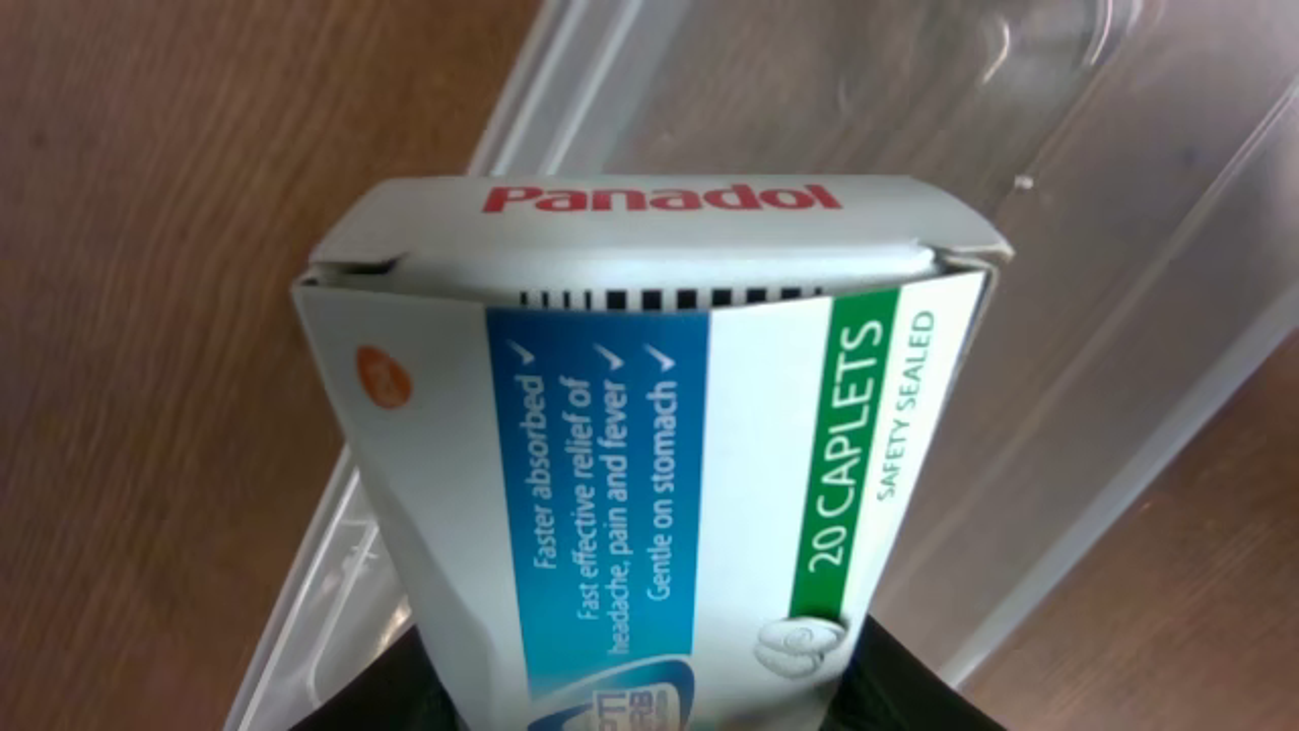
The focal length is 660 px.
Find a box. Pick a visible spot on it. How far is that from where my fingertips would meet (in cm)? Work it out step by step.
Where the fingertips would meet: at (645, 601), depth ≈ 9.5 cm
Box: at (638, 358), depth ≈ 4.7 cm
Ahead = object depth − fingertip depth = 4.7 − 9.5 = -4.8 cm
Right of the fingertips ≈ 0.0 cm
Down from the fingertips ≈ -3.4 cm
Total distance = √(ahead² + right² + down²) = √((-4.8)² + 0.0² + (-3.4)²) = 5.9 cm
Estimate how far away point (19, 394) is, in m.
0.26
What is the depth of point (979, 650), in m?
0.25
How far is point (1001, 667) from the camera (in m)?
0.25
